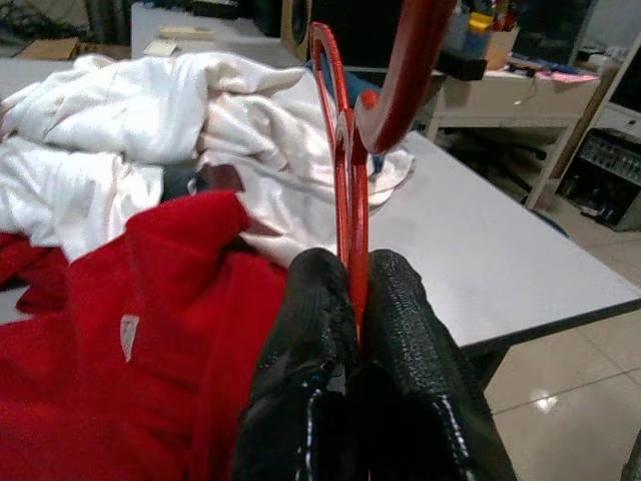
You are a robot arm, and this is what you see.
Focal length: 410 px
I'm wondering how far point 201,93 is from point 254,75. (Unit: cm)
About 6 centimeters apart.
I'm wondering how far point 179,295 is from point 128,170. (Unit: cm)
About 12 centimeters apart.
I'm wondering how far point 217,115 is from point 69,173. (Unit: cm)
About 9 centimeters apart.
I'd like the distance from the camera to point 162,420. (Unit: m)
Approximately 0.17 meters.
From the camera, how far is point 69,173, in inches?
Depth: 9 inches.
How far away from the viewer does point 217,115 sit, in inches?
Estimated at 11 inches.
